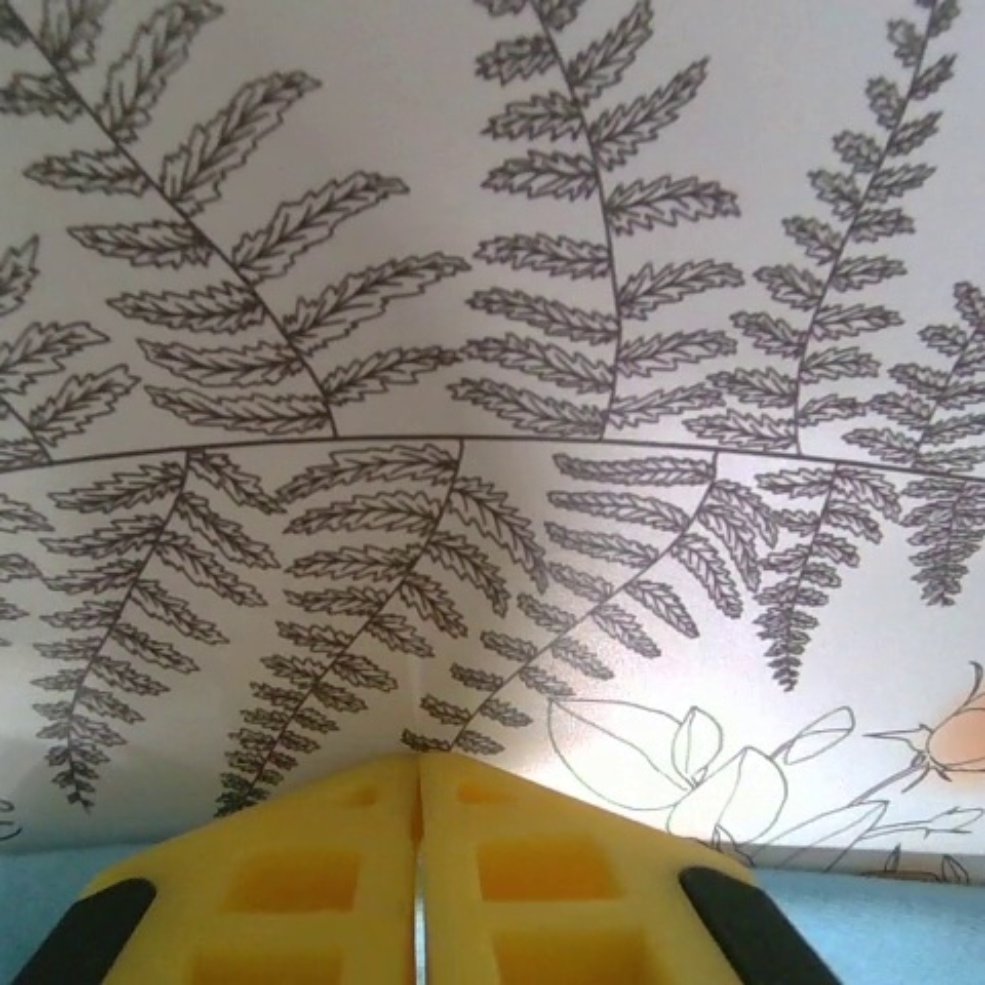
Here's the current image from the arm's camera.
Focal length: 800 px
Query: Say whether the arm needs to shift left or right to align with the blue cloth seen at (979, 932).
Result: The answer is right.
